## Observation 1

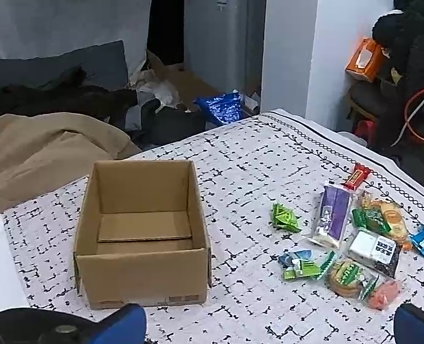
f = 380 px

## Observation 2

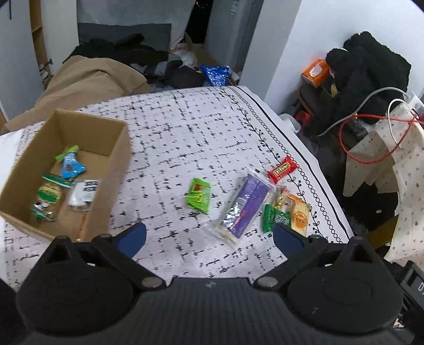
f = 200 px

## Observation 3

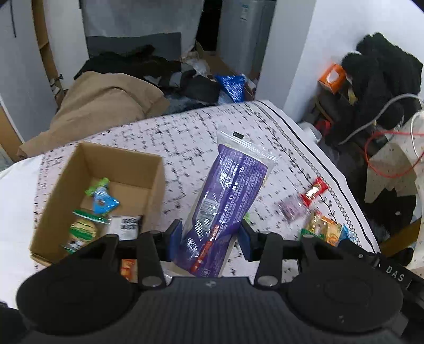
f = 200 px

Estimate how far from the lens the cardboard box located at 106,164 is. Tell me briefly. Looks like 31.0 centimeters.
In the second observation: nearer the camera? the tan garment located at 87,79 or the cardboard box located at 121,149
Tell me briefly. That would be the cardboard box.
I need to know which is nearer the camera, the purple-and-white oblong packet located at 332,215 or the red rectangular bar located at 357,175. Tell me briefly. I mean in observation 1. The purple-and-white oblong packet, I think.
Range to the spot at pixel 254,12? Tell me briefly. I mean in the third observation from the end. About 157.0 centimeters.
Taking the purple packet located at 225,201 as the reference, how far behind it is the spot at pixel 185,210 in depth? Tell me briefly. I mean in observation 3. It's 20.6 centimeters deeper.
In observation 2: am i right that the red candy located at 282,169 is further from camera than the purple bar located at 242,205 yes
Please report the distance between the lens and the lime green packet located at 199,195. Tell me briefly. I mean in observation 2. It's about 30.0 centimeters away.
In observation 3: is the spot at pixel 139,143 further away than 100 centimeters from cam no
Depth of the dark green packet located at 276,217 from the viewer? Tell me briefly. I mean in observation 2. The depth is 29.7 centimeters.
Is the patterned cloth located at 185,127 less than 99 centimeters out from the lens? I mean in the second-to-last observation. yes
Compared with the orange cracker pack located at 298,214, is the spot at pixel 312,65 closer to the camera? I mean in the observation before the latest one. no
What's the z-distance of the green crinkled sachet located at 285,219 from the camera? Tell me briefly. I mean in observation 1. About 56.1 centimeters.
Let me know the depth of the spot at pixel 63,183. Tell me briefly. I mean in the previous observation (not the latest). Estimated at 27.0 centimeters.
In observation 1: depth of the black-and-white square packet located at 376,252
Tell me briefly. 49.7 centimeters.
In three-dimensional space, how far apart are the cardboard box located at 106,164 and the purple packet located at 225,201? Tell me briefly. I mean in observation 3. About 25.9 centimeters apart.
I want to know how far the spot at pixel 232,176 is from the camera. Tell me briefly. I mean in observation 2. 36.4 centimeters, roughly.
